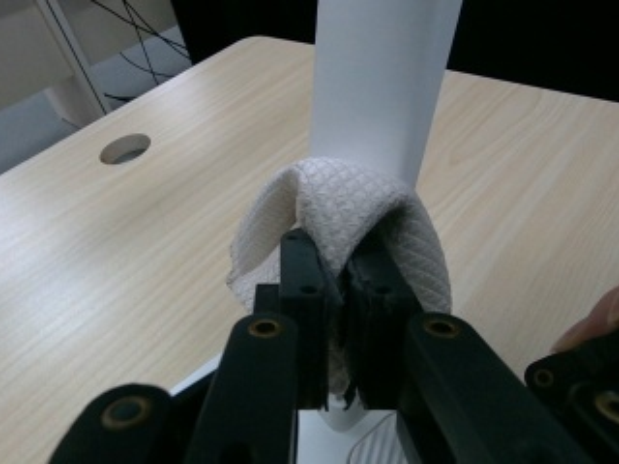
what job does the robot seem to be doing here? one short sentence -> It seems to be wiping down the white stand on the desk with a cloth.
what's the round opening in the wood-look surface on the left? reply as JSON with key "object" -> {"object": "cable hole"}
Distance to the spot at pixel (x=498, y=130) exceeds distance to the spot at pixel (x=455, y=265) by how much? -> Depth difference is 8.5 cm.
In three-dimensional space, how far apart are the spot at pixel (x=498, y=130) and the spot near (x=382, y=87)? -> It comes to 26.5 cm.
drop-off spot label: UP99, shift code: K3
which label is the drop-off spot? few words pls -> label UP99
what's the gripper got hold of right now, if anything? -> a light grey textured cloth
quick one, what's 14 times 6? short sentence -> 14 times 6 is 84.
